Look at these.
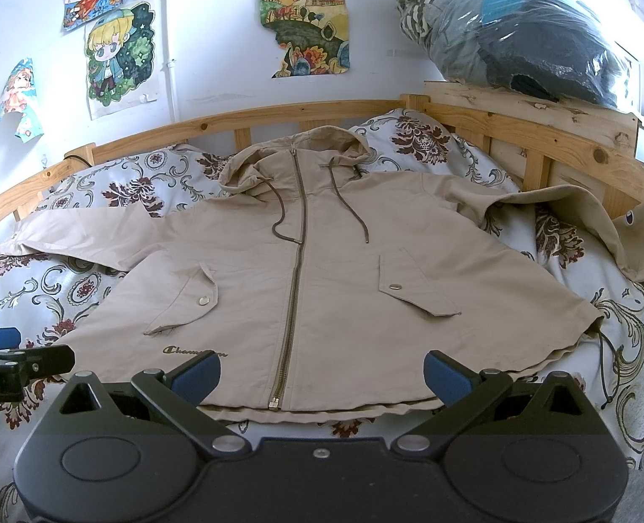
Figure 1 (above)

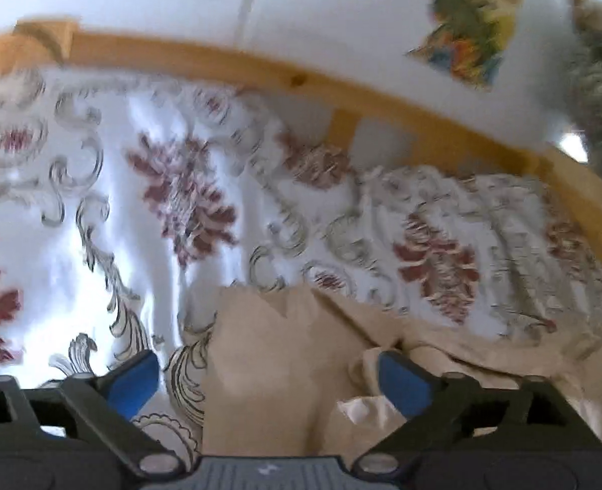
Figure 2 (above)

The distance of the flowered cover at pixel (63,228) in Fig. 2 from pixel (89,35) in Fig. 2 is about 0.395 meters.
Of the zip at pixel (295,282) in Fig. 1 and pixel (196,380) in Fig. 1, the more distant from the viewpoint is the zip at pixel (295,282) in Fig. 1.
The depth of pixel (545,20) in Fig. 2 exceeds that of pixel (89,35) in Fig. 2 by 0.176 meters.
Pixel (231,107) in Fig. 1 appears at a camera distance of 0.816 meters.
